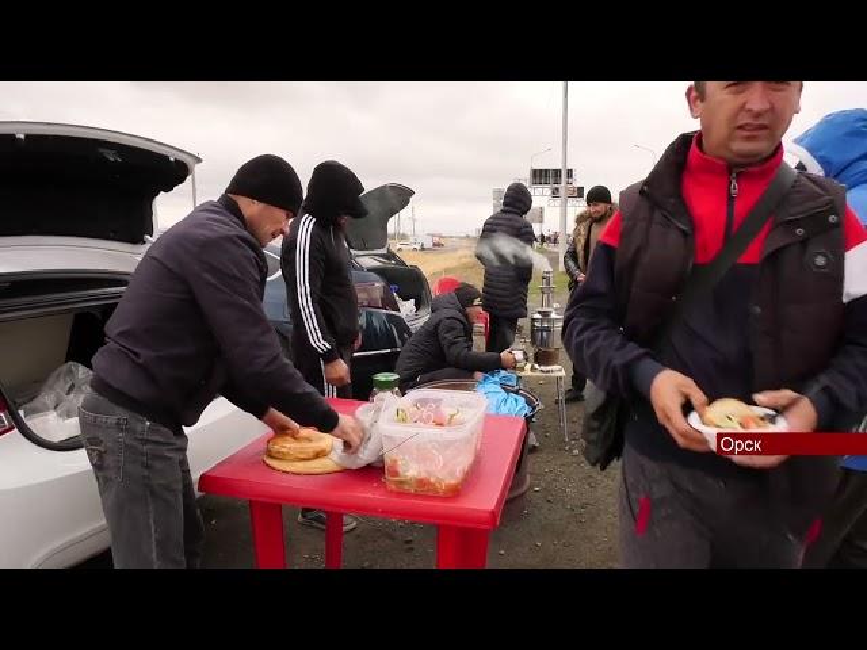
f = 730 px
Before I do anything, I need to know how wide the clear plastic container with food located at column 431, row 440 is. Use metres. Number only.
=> 0.27
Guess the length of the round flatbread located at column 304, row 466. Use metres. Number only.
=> 0.21
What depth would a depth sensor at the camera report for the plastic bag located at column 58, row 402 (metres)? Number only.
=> 2.65
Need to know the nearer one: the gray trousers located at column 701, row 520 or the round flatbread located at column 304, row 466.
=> gray trousers
